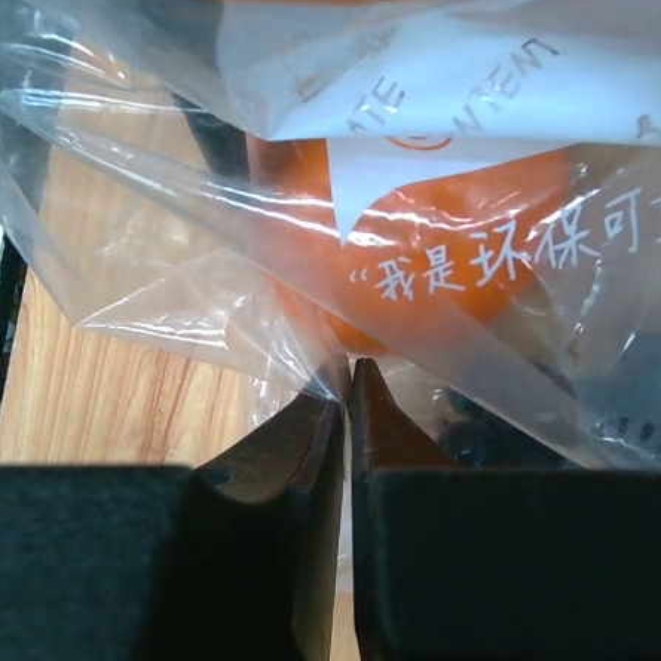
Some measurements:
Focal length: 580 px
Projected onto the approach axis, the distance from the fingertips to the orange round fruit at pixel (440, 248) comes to 1 in.
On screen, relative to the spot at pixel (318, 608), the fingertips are higher.
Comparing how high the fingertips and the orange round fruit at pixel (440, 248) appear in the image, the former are lower.
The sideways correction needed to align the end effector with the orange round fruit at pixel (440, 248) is 1 in to the right.
